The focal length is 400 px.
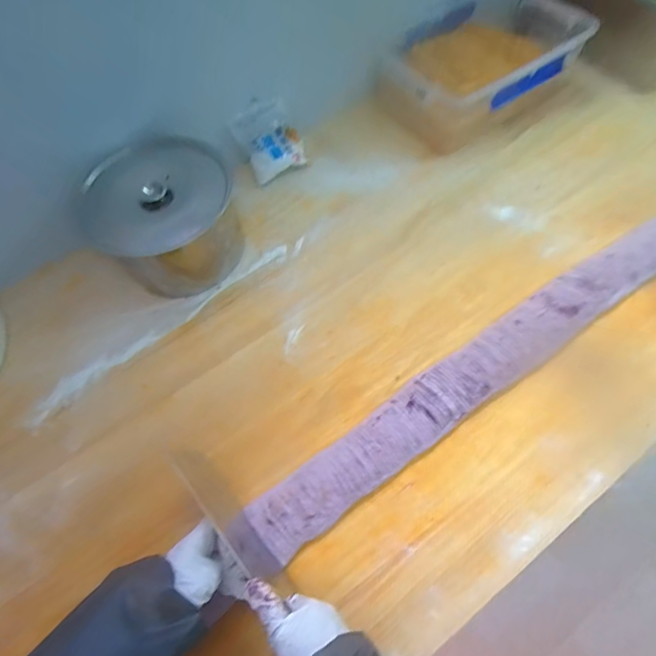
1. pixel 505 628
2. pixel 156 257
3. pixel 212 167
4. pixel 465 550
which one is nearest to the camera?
pixel 465 550

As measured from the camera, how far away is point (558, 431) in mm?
520

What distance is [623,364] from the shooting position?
555 millimetres

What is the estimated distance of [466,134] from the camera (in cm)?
71.4

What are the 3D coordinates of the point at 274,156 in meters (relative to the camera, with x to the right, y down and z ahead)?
(-0.095, -0.304, 0.705)

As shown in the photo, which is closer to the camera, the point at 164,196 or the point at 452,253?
the point at 164,196

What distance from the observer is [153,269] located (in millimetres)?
558

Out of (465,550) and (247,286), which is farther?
(247,286)

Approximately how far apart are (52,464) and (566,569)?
1258 millimetres

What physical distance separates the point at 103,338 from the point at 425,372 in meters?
0.471

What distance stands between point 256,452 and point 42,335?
392 millimetres

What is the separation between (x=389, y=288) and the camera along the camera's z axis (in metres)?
0.615

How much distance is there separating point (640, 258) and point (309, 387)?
1.750 feet

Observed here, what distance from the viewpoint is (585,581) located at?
1.086 metres

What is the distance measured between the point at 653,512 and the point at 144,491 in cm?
139.3

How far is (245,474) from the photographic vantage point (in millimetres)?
517

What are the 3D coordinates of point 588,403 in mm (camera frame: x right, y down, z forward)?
(348, 101, 533)

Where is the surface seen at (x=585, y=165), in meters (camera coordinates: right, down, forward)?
(0.457, -0.288, 0.707)

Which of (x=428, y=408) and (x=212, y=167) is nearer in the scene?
(x=428, y=408)

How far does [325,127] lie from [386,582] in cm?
70.2

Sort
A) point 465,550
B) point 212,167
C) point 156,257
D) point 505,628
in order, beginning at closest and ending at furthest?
point 465,550, point 156,257, point 212,167, point 505,628

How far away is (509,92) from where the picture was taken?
687mm

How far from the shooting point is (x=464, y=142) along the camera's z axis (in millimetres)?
722
